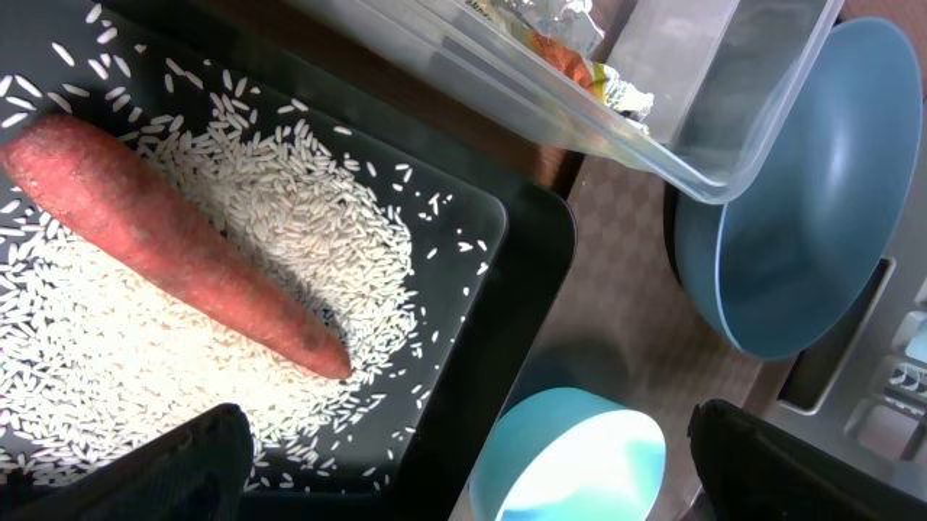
side offset from the gripper to the carrot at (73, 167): Left by 105 mm
end effector approach distance the carrot: 53 mm
Cam view up-or-down from the gripper axis for the carrot: Up
